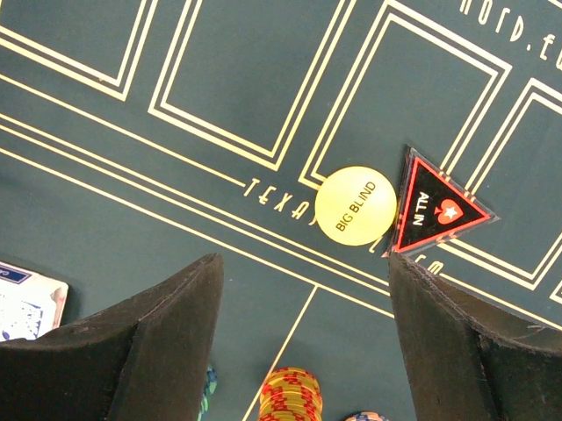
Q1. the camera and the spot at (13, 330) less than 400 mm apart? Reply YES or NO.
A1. YES

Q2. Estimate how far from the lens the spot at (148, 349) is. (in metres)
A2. 0.083 m.

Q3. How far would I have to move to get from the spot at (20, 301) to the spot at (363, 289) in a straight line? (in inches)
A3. Estimated: 8.2 in.

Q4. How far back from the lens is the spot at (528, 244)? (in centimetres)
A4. 22.7 cm, roughly.

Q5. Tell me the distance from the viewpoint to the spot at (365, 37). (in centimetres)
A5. It's roughly 19.9 cm from the lens.

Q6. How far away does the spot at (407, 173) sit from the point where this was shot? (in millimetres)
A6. Close to 211 mm.

